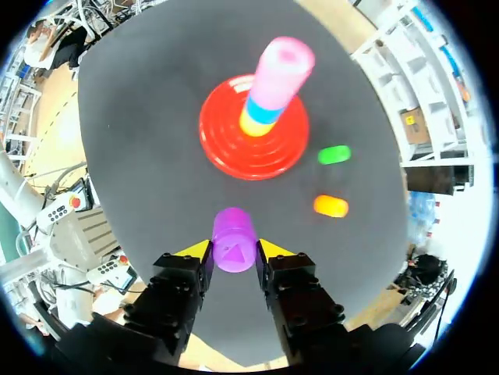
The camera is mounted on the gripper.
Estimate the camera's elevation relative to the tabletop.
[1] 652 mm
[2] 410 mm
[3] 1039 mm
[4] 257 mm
4
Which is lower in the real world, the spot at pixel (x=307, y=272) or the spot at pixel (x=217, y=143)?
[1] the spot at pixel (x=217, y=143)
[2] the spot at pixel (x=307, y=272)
1
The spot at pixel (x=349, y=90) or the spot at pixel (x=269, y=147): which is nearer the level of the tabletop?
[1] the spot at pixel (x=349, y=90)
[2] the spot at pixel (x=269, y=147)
1
